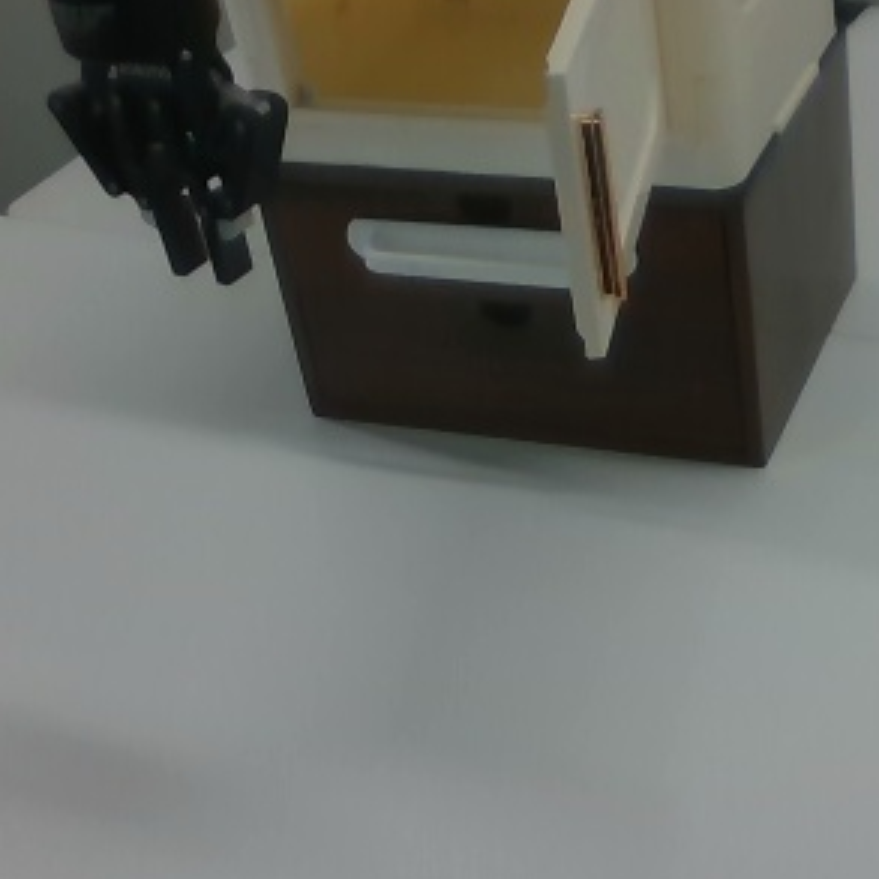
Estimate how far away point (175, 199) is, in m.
0.92
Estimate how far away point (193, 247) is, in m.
0.93
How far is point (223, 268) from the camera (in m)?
0.90
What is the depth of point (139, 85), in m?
0.86
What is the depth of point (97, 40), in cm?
82.5
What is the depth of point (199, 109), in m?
0.85
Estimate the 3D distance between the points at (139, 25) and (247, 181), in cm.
8.8
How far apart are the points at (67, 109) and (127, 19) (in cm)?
9.9
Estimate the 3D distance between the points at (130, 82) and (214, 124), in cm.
4.4
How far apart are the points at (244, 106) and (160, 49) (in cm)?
4.5
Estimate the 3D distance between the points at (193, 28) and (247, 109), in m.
0.04
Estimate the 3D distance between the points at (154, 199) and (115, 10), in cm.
11.7
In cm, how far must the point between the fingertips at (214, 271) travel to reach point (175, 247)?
2.3
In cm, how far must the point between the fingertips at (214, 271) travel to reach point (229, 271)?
2.3
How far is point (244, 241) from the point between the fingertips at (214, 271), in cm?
3.4
